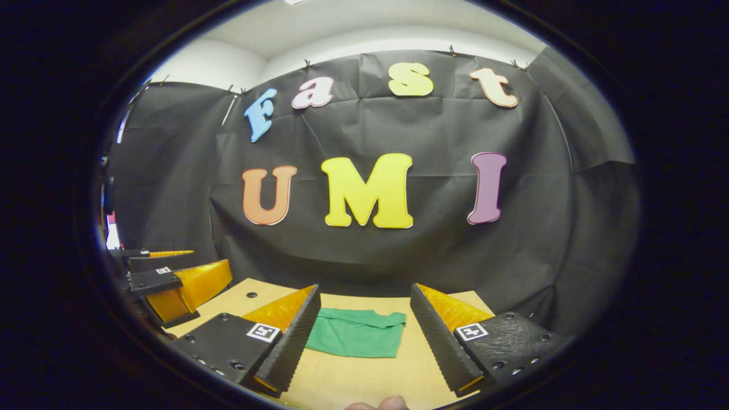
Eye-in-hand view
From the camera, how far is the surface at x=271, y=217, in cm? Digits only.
79.4
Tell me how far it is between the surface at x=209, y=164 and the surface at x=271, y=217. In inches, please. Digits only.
22.0
